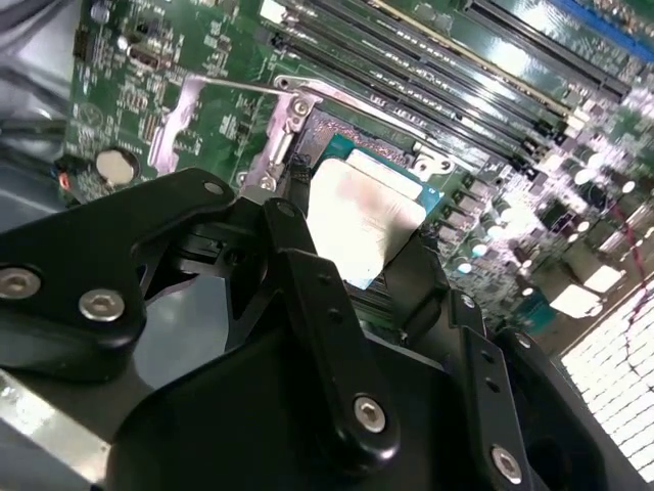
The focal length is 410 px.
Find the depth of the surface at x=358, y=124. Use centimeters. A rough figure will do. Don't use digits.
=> Twenty centimetres
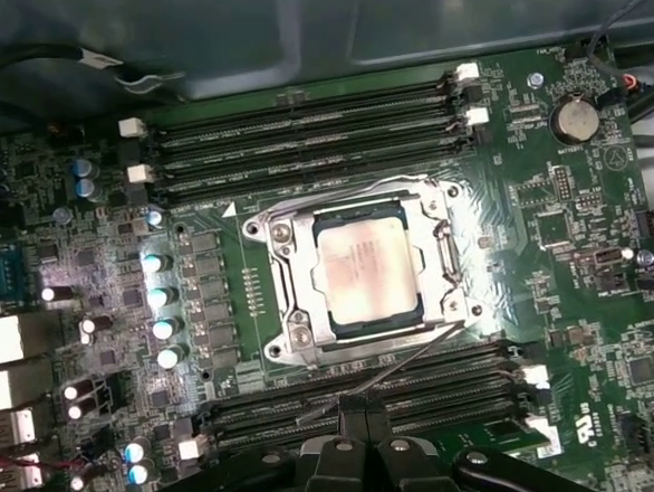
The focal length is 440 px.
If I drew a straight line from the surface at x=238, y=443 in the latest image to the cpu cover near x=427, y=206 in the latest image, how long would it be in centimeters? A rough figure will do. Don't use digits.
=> Thirteen centimetres
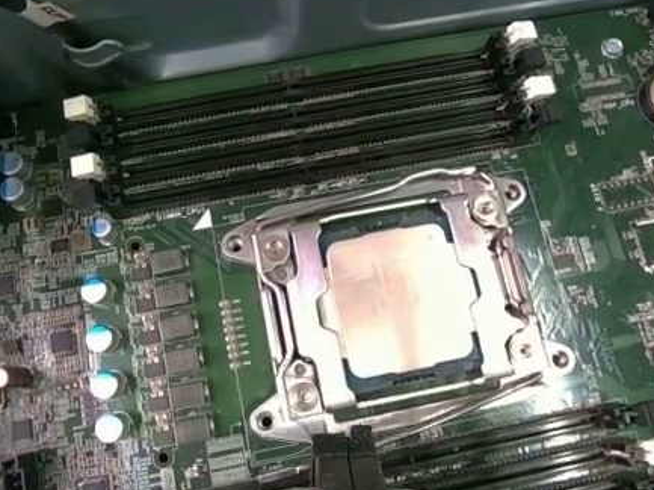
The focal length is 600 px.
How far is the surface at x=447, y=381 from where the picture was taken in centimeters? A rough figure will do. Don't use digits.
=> Eighteen centimetres
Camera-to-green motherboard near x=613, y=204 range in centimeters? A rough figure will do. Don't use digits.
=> Twenty centimetres
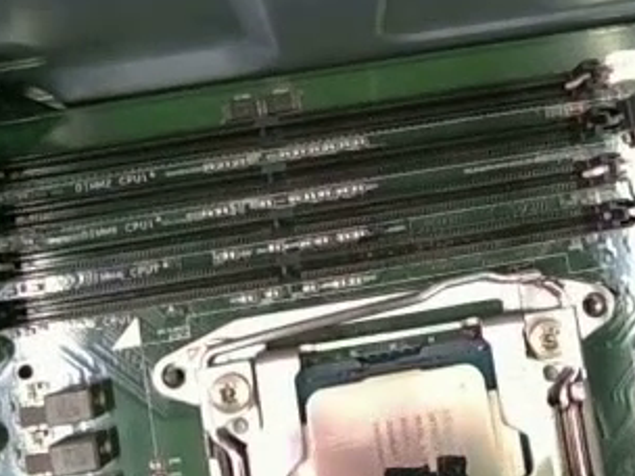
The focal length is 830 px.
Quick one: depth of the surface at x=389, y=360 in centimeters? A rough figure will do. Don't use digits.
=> Eighteen centimetres
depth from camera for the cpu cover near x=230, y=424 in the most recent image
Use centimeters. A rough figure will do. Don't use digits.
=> Eighteen centimetres
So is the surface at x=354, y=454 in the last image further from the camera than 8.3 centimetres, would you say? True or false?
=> True
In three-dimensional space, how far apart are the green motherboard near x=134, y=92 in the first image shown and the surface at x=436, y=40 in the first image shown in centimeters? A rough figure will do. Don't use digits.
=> Fifteen centimetres
